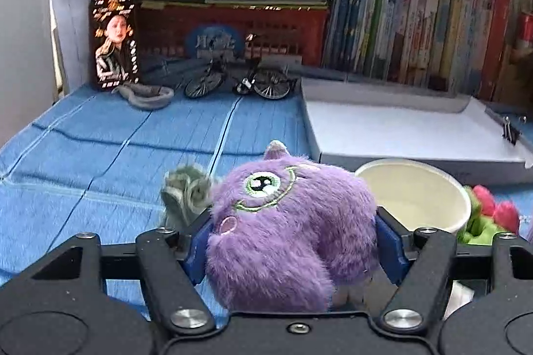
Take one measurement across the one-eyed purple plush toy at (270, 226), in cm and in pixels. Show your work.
Real size ≈ 5.8 cm
Edges: (214, 225), (374, 228)
Apparent size = √((374 - 214)² + (228 - 225)²) = 160 px
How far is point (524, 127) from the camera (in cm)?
56.7
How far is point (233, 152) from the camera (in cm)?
39.7
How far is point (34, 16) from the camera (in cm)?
36.2
